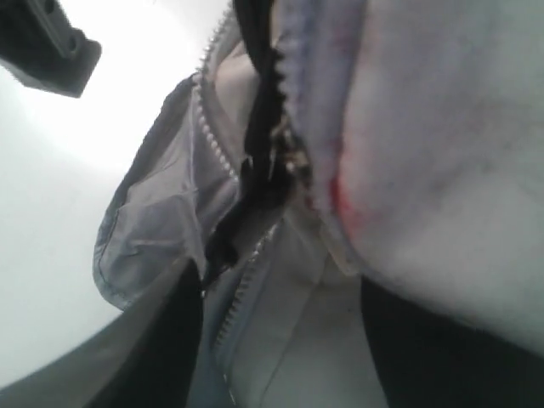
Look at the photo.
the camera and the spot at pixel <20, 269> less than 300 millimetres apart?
nope

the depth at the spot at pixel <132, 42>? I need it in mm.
about 411 millimetres

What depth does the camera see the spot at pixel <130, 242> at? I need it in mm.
about 313 millimetres

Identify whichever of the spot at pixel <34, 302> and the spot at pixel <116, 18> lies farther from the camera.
the spot at pixel <116, 18>

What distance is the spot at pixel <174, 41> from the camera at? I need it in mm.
about 379 millimetres

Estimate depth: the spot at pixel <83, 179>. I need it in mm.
about 374 millimetres

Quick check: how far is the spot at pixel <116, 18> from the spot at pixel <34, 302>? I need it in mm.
about 287 millimetres

